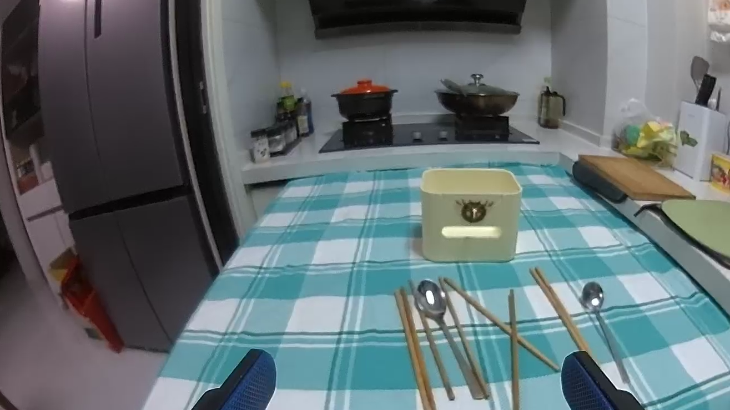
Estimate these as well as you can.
If a reach ended at the wooden chopstick near (451, 282) instead of the large spoon near (593, 295), which way must the arm go to fix it, right or left?
[A] left
[B] right
B

If the arms must not cross, with one working from the image's left and the other from its right, which object goes to the right arm, the large spoon near (593, 295) or the wooden chopstick near (451, 282)?
[A] the wooden chopstick
[B] the large spoon
B

